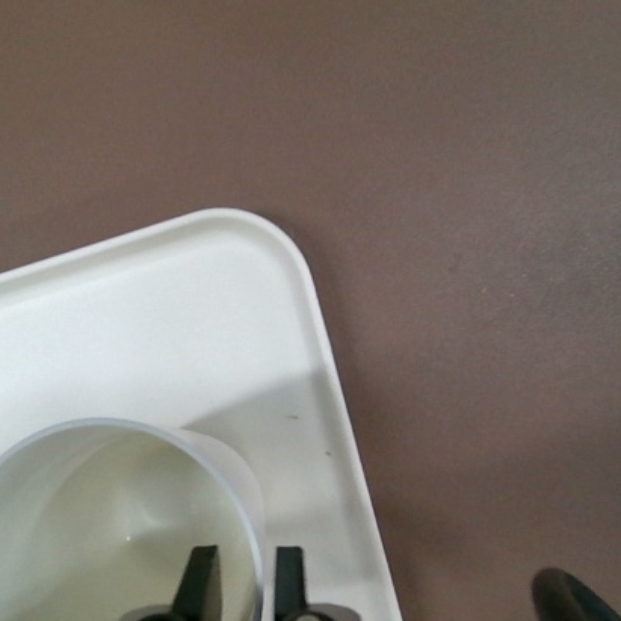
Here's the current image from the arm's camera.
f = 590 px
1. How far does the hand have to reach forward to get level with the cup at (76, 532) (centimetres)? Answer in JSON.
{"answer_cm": 2.1}
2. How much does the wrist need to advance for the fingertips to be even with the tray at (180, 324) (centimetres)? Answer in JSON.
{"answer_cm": 5.6}
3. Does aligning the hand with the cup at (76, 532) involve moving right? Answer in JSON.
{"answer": false}
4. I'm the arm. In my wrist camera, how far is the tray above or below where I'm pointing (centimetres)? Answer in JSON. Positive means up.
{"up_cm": 6.9}
